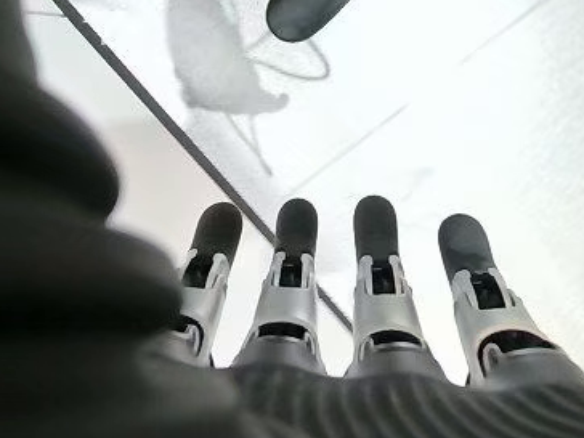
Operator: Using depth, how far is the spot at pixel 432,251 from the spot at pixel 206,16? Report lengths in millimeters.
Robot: 383
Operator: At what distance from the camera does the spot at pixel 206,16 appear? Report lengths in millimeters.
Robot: 533
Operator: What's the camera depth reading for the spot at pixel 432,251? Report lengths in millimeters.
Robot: 595
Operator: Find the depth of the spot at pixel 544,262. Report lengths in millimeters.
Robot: 582
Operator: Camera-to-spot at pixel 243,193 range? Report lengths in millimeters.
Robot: 591
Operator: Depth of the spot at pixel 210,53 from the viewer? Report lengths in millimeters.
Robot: 545
